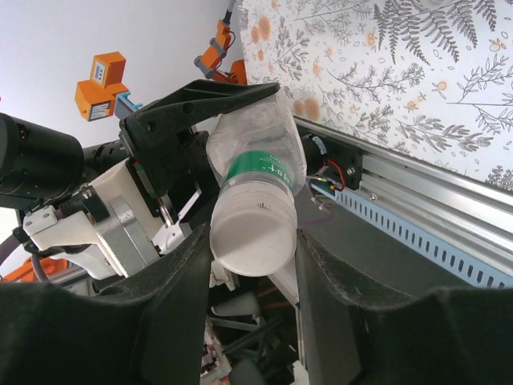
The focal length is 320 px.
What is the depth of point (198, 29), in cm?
67.6
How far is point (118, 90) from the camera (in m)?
0.643
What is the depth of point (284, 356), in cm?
312.6
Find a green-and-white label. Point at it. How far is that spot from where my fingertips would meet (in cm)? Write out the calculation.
Where the fingertips would meet: pixel (254, 231), depth ≈ 14.9 cm
Green-and-white label: pixel (252, 160), depth ≈ 17.4 cm
Ahead = object depth - fingertip depth = 17.4 - 14.9 = 2.5 cm
Right of the fingertips ≈ -0.2 cm
Down from the fingertips ≈ -3.6 cm
Total distance = √(ahead² + right² + down²) = √(2.5² + (-0.2)² + (-3.6)²) = 4.4 cm
